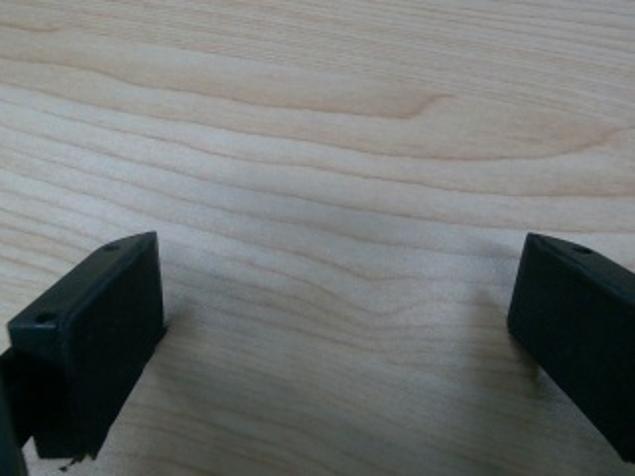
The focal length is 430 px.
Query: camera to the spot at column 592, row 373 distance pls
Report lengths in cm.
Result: 7.3 centimeters
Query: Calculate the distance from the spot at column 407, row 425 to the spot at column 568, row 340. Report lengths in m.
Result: 0.036 meters
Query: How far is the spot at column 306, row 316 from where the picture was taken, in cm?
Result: 10.2 centimeters
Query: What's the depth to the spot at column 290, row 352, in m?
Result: 0.098 meters
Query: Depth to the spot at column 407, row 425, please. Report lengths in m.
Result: 0.091 meters
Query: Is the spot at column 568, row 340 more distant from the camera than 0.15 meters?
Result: No
